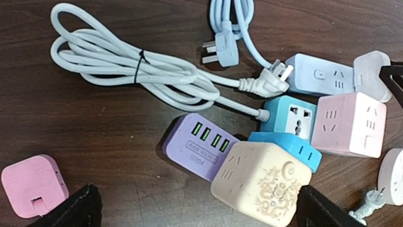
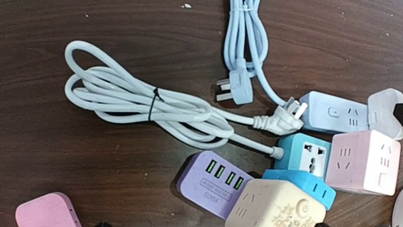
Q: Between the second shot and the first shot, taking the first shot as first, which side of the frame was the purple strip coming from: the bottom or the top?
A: the top
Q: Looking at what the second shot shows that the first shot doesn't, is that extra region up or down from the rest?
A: up
